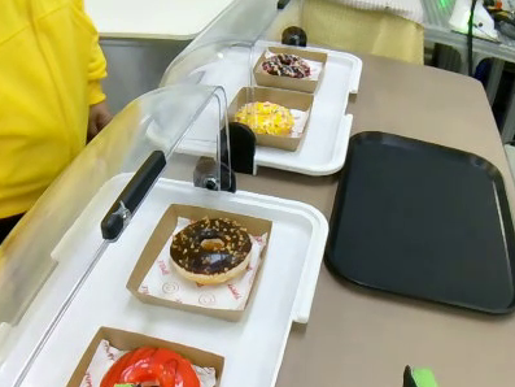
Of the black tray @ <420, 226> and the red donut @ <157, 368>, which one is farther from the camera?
black tray
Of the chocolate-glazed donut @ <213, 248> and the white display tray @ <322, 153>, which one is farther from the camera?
white display tray
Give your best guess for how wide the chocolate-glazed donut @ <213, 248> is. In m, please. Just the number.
0.090
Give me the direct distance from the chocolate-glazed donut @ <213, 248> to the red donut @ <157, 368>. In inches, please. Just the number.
6.8
